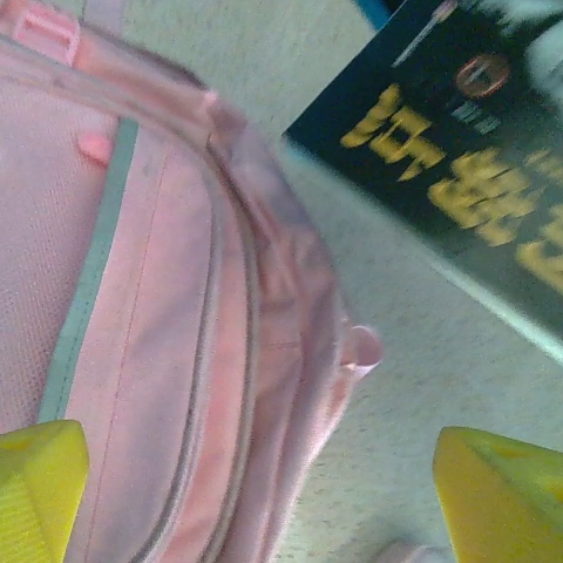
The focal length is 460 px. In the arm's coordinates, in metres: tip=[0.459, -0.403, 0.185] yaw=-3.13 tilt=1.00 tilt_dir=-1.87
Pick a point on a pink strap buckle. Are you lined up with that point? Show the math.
Pink strap buckle: at (46, 29)
Going straight down, the gripper lands at: (150, 471)
Gap right in the image ≈ -0.080 m
Gap up in the image ≈ 0.227 m
Image right, in the arm's axes = (cos(yaw), sin(yaw)) = (cos(-3.13), sin(-3.13)) = (-1.000, -0.012)
Image up, in the arm's axes = (-sin(yaw), cos(yaw)) = (0.012, -1.000)
Move = gap right · image right + gap up · image up = -0.080 · (-1.000, -0.012) + 0.227 · (0.012, -1.000) = (0.083, -0.226) m
New position = tip + move = (0.459, -0.403) + (0.083, -0.226) = (0.542, -0.629) m
Distance to move = √(0.083² + (-0.226)²) = 0.241 m
Lined up (within 0.02 m)? 0.241 ≥ 0.02, so no
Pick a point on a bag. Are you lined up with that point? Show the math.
Bag: at (103, 258)
Going straight down, the gripper lands at: (150, 471)
Gap right in the image ≈ -0.029 m
Gap up in the image ≈ 0.083 m
Image right, in the arm's axes = (cos(yaw), sin(yaw)) = (cos(-3.13), sin(-3.13)) = (-1.000, -0.012)
Image up, in the arm's axes = (-sin(yaw), cos(yaw)) = (0.012, -1.000)
Move = gap right · image right + gap up · image up = -0.029 · (-1.000, -0.012) + 0.083 · (0.012, -1.000) = (0.030, -0.083) m
New position = tip + move = (0.459, -0.403) + (0.030, -0.083) = (0.489, -0.486) m
Distance to move = √(0.030² + (-0.083)²) = 0.088 m
Lined up (within 0.02 m)? 0.088 ≥ 0.02, so no
